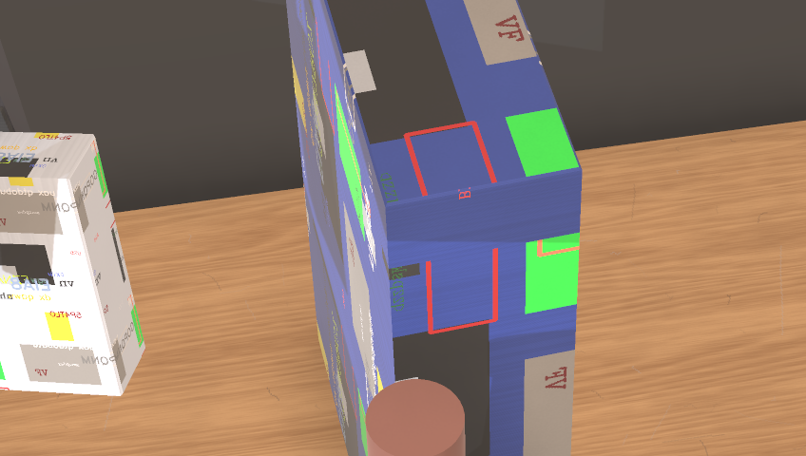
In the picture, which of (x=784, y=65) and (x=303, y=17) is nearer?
(x=303, y=17)

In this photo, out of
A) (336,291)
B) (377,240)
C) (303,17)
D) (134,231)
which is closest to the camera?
(377,240)

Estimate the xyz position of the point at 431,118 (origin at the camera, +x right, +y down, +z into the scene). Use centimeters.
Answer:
(0.9, -3.3, 67.7)

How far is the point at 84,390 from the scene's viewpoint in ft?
2.50

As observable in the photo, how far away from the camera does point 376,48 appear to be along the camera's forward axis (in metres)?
0.70

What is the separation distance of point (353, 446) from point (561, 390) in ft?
0.65

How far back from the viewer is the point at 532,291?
699mm

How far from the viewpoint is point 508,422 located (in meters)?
0.75

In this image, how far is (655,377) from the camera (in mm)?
978

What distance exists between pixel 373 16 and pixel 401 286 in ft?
0.29

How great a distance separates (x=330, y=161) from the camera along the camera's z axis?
31.21 inches

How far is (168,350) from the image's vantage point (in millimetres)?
997

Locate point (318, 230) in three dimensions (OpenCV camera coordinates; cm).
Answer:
(-3.3, 0.1, 89.1)

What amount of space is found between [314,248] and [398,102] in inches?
10.00

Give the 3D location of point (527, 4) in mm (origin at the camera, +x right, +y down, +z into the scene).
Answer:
(56, -100, 1013)

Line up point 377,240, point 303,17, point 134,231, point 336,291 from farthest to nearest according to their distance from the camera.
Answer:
point 134,231
point 336,291
point 303,17
point 377,240

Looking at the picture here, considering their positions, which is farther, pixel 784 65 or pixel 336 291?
pixel 784 65

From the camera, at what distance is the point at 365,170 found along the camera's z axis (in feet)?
2.26

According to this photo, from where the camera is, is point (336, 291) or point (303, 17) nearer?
point (303, 17)

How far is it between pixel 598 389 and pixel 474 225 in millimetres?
319

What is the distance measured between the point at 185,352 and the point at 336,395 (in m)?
0.08

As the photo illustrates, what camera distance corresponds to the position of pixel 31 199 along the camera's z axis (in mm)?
716

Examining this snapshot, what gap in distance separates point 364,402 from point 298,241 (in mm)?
213
